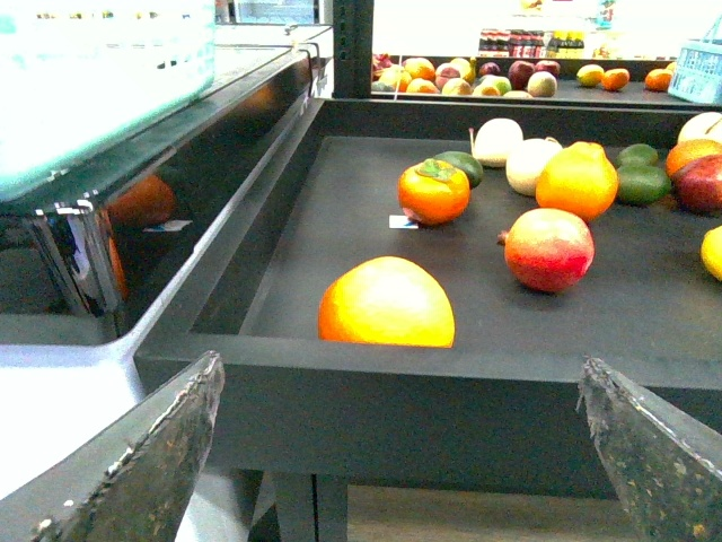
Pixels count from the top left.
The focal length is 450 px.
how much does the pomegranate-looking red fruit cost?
can't tell from the photo
Length of the straight line joining the persimmon @ column 434, row 190 and the round orange fruit @ column 386, row 300 (cm)?
~28.8 centimetres
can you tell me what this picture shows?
a dark display bin with various round fruits spread out in it, seen between two gripper fingers, with more fruit and some bottles in the background.
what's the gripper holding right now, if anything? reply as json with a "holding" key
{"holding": null}
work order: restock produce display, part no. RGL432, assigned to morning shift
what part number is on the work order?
RGL432
